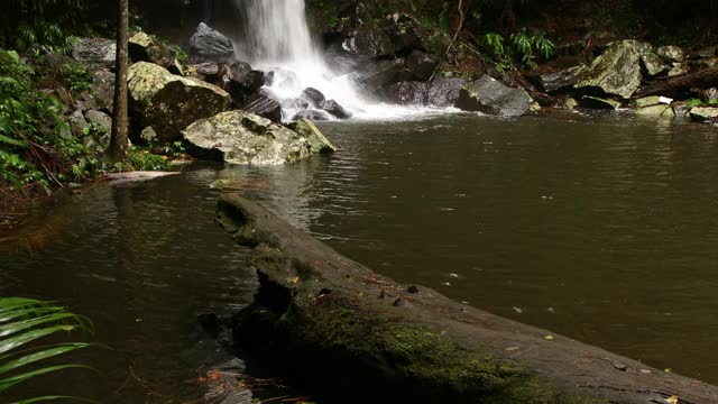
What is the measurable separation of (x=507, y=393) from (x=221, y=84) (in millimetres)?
14236

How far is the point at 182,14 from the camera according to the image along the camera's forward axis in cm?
2212

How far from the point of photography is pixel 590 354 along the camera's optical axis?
317 centimetres

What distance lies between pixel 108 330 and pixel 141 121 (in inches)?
328

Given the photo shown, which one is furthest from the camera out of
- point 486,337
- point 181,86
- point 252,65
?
point 252,65

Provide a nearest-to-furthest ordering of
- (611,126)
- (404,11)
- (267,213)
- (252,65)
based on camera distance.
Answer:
(267,213)
(611,126)
(252,65)
(404,11)

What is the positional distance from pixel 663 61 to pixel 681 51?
1024 mm

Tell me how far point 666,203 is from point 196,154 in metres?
7.85

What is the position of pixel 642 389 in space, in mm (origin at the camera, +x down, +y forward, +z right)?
(737, 2693, 1111)

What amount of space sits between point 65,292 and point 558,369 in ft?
13.7

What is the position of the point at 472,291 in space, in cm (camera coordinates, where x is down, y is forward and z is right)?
(75, 581, 96)

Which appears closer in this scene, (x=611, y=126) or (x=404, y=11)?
(x=611, y=126)

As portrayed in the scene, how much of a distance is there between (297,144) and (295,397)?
9.17m

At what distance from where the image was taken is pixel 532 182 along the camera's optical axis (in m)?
10.3

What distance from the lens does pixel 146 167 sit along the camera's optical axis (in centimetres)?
1112

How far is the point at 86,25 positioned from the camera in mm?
16781

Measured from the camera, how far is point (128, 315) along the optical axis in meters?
5.12

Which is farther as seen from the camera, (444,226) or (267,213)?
(444,226)

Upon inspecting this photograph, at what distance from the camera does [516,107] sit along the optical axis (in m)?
20.9

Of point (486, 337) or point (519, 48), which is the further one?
point (519, 48)

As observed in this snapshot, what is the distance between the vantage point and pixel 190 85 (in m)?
12.9

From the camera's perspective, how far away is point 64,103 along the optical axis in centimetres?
1139

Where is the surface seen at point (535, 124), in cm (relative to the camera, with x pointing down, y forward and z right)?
(-206, 1811, 466)
